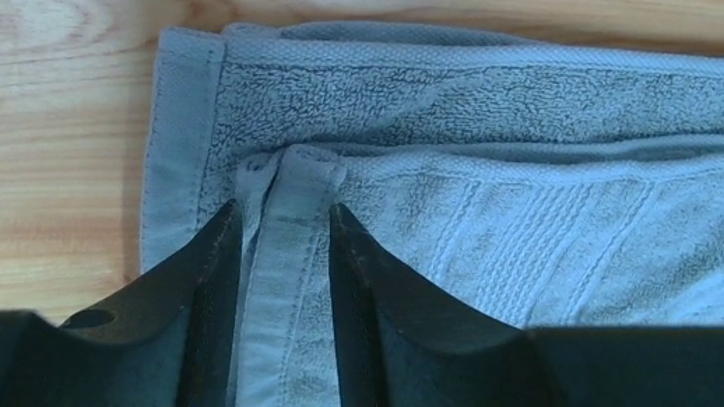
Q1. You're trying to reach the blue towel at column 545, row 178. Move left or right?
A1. Horizontally, the blue towel at column 545, row 178 is offset from the gripper to the right.

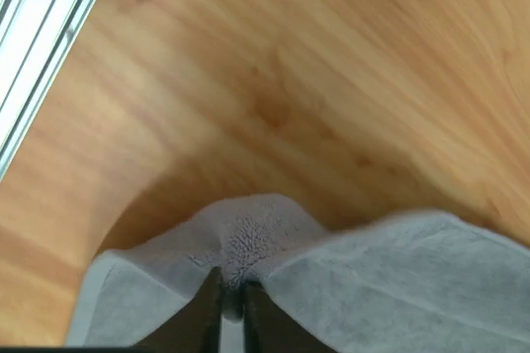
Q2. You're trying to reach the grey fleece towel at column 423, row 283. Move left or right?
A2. Horizontally, the grey fleece towel at column 423, row 283 is offset from the gripper to the right.

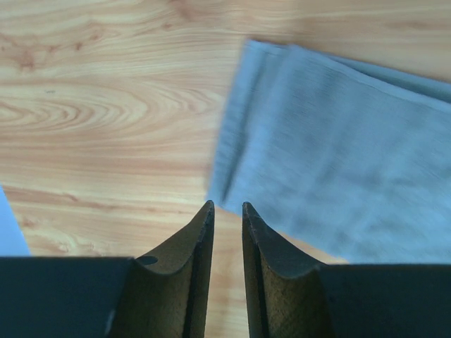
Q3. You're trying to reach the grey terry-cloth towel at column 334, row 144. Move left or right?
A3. Horizontally, the grey terry-cloth towel at column 334, row 144 is offset from the gripper to the right.

